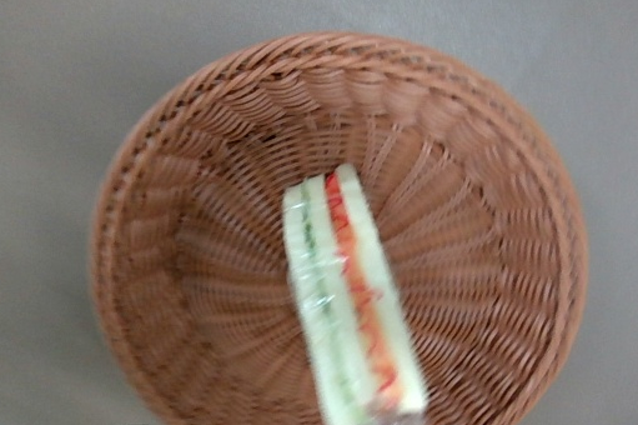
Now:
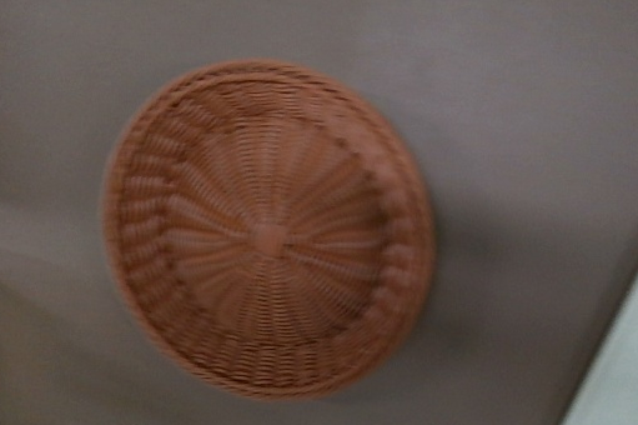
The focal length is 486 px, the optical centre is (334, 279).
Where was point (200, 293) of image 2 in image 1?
[212, 328]
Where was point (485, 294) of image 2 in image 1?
[562, 398]
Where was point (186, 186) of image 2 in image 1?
[232, 182]
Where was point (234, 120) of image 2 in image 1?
[338, 114]
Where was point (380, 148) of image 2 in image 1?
[549, 230]
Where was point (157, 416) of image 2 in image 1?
out of view
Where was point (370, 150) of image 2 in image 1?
[523, 221]
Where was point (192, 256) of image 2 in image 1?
[214, 277]
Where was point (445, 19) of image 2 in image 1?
out of view
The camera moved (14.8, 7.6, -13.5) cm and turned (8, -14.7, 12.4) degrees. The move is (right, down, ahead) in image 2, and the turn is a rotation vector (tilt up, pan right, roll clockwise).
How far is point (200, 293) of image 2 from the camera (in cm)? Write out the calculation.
In image 1: (212, 328)
Lens distortion: small
Corrected for the turn = (212, 328) rotated by (-8, 14.7, -12.4) degrees = (358, 407)
Disparity in x = 358 - 200 = 158 px
Pixels from centre = 358 - 334 = 24 px
Depth = (focal length * move right - pixels from centre * move ahead) / disparity = (486 * 14.8 - 24 * (-13.5)) / 158 = (7192.8 - (-324)) / 158 = 7516.8 / 158 = 47.6 cm
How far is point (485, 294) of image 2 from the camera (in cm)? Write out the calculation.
In image 1: (562, 398)
Lens distortion: small
Corrected for the turn = (562, 398) rotated by (-8, 14.7, -12.4) degrees = (790, 423)
Disparity in x = 790 - 485 = 305 px
Pixels from centre = 790 - 334 = 456 px
Depth = (focal length * move right - pixels from centre * move ahead) / disparity = (486 * 14.8 - 456 * (-13.5)) / 305 = (7192.8 - (-6156)) / 305 = 13348.8 / 305 = 43.8 cm
